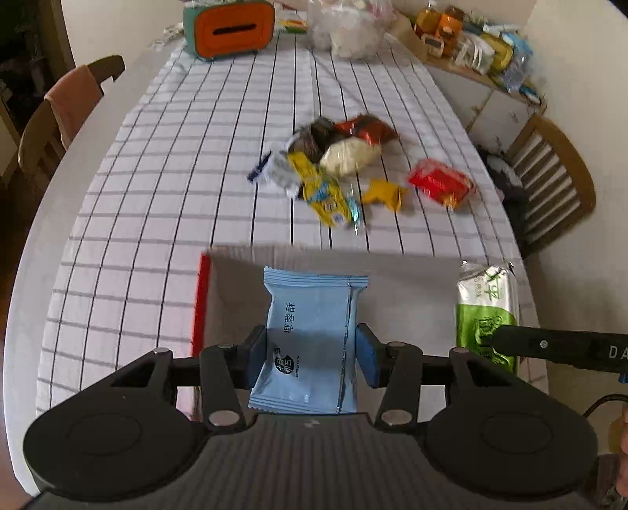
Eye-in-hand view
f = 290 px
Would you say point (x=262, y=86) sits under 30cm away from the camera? no
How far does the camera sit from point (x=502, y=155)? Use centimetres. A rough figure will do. ~97cm
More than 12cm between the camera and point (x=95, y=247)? yes
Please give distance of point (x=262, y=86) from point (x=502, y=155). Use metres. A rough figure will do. ~1.00m
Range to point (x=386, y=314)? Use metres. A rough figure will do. ~0.32m
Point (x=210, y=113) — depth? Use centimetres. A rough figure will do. ~44cm
